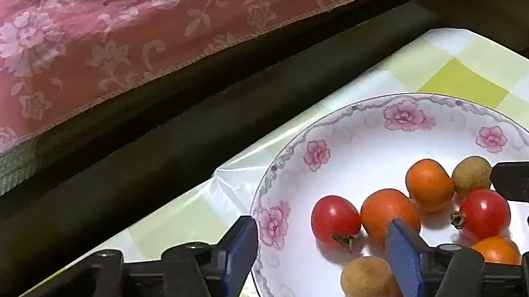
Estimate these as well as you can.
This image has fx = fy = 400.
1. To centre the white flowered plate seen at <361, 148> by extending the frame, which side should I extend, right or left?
right
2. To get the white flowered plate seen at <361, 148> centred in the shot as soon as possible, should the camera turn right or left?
right
